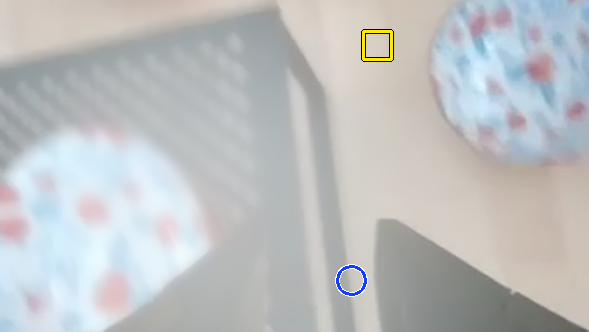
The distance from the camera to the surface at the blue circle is 410 millimeters.
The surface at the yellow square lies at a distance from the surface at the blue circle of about 181 millimeters.
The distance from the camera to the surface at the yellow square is 438 millimeters.
